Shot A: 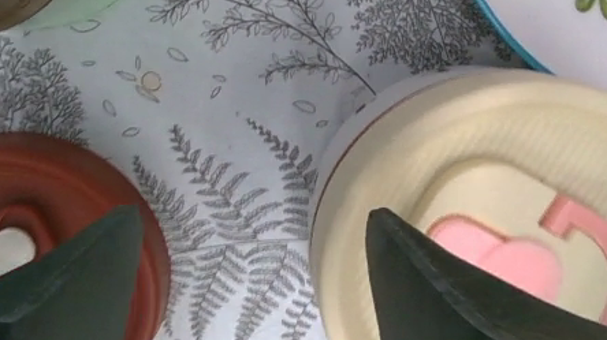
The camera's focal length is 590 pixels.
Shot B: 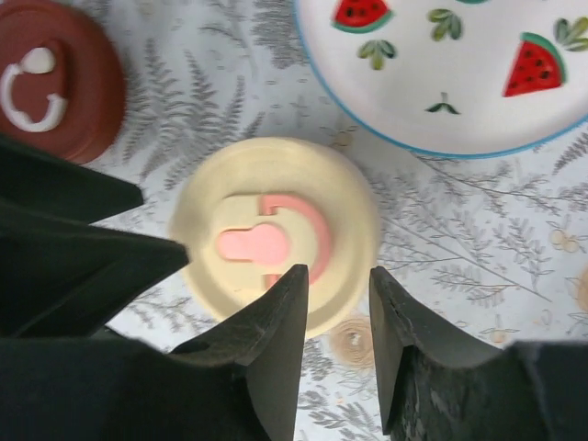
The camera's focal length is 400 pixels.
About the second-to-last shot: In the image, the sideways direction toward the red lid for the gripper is left.
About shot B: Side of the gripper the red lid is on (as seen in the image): left
